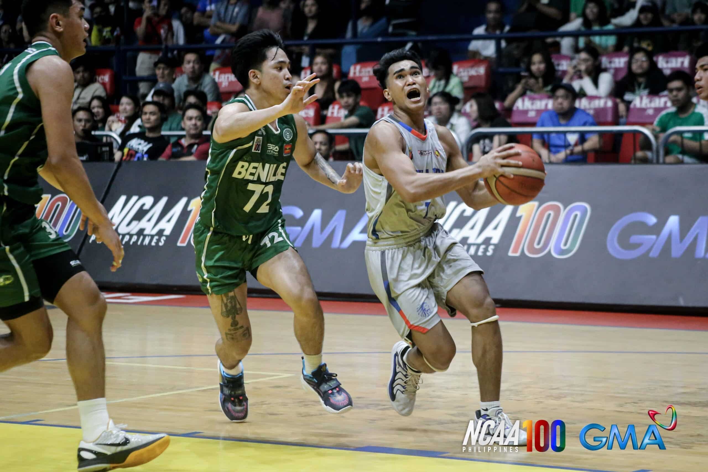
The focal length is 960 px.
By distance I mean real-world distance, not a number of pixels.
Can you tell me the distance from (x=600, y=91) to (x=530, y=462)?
8.24 meters

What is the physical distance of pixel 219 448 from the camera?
4652mm

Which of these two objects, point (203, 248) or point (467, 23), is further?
point (467, 23)

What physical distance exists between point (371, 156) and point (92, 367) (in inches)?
77.1

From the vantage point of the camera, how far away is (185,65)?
45.8 feet

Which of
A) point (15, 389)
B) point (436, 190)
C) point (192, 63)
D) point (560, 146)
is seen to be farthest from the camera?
point (192, 63)

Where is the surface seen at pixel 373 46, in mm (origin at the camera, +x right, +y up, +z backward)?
(296, 2886, -14508)

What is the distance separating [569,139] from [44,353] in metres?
7.72

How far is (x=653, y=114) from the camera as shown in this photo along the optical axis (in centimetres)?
1141

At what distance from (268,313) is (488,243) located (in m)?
2.46

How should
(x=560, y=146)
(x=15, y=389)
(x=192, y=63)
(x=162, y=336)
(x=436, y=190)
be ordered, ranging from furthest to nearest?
(x=192, y=63) > (x=560, y=146) > (x=162, y=336) > (x=15, y=389) > (x=436, y=190)

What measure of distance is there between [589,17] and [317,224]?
4758 millimetres

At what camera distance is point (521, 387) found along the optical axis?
243 inches

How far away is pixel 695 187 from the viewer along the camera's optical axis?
30.8 feet

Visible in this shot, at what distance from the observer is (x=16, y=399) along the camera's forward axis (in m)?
5.87

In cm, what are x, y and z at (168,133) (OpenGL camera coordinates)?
(-244, 135, -1261)

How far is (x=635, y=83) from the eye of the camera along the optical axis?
1180 centimetres

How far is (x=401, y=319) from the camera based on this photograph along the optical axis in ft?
17.1

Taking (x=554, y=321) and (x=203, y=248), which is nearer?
(x=203, y=248)

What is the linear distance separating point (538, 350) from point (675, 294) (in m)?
2.31

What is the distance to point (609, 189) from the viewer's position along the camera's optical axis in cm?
978

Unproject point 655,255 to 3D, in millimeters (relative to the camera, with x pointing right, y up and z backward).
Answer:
(2970, -191, -9414)

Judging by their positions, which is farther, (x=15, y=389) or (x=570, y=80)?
(x=570, y=80)
